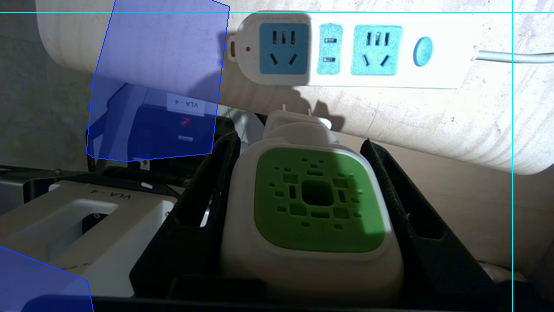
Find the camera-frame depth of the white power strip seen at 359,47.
about 19.2 cm
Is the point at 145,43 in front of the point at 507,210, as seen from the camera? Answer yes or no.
yes
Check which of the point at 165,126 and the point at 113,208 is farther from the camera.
the point at 165,126
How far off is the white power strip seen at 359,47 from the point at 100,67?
about 20.9 cm
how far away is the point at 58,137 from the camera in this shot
about 101.5 cm
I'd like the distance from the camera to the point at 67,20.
about 21.2 cm
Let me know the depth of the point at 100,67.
about 23.2 cm
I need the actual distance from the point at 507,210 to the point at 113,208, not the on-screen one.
about 135.4 cm
